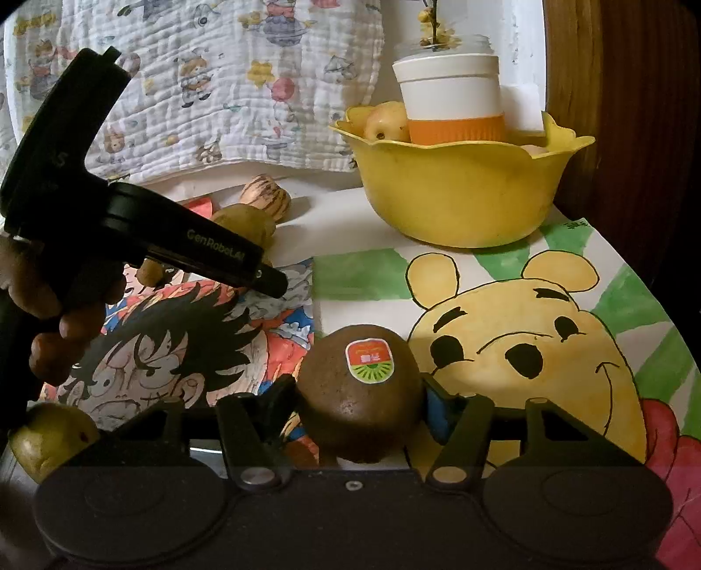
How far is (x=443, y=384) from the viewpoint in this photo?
6.59 inches

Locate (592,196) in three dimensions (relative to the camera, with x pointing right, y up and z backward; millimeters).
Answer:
(236, 105, -251)

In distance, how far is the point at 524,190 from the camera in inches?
7.51

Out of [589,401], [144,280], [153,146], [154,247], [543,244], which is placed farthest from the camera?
[153,146]

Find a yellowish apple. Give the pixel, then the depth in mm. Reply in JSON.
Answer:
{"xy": [386, 123], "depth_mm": 254}

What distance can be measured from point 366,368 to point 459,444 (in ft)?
0.17

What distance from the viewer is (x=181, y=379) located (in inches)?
7.36

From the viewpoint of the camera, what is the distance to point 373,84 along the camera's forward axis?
0.935 ft

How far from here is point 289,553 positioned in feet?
0.12

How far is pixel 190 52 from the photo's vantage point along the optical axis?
0.766 feet

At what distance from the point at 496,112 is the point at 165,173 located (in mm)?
346

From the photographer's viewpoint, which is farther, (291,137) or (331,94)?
(291,137)

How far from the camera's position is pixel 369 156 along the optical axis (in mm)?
216

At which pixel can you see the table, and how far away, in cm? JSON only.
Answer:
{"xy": [482, 281], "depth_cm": 22.6}

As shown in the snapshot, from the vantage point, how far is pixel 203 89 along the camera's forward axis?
0.26 metres

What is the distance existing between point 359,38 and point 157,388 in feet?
1.13

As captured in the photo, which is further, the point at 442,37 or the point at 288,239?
the point at 288,239

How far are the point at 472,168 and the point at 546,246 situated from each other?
11.5cm

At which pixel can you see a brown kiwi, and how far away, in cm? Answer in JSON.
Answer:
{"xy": [357, 393], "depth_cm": 11.1}

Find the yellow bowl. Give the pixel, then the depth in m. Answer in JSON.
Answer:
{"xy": [460, 193], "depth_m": 0.197}

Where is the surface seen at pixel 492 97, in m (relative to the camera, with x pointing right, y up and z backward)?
(0.100, 0.149, -0.189)
